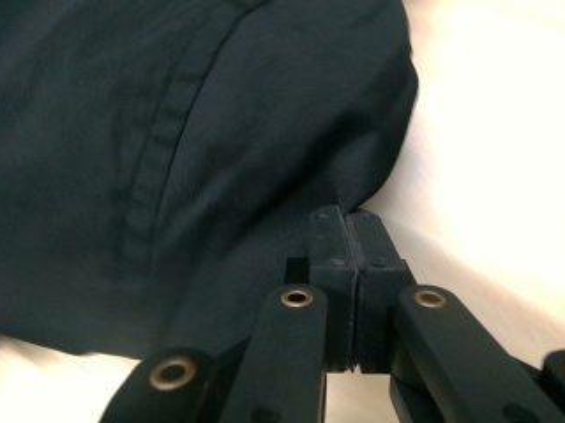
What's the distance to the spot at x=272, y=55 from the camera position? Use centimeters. Approx. 14.4 centimeters.
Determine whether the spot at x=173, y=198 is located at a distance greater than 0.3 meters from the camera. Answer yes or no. No.
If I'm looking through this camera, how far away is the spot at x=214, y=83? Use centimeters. Approx. 14.9 centimeters.
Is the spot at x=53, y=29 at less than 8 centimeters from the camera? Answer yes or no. No.
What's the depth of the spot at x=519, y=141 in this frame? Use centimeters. Approx. 13.3 centimeters.
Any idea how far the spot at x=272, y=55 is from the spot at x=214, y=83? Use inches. Approx. 1.0 inches.
